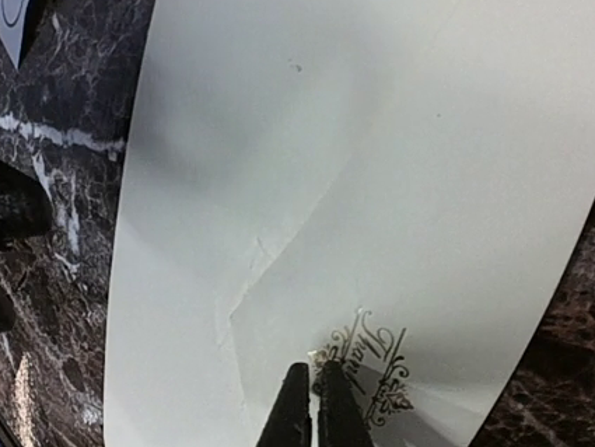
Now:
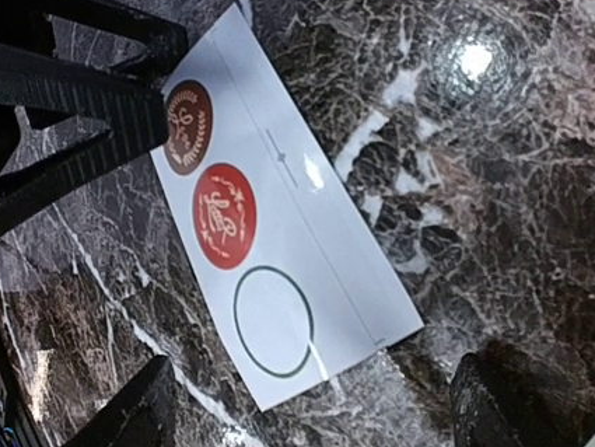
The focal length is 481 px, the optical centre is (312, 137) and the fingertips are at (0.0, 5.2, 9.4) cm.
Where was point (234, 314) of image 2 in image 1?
[2, 8]
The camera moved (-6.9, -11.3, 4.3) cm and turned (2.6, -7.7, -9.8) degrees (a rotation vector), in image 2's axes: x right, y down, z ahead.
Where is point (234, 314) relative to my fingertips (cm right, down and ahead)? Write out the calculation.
Match in image 1: (2, 8)
Lens distortion: too large to triangulate
Depth ≈ 14.1 cm
Right of the camera ≈ -2.4 cm
Down from the camera ≈ 5.5 cm
Offset = (right, down, depth) − fingertips = (-2.4, 5.5, 14.1) − (0.0, 5.2, 9.4) = (-2.4, 0.3, 4.7) cm
Would the fingertips close on that exact spot? no
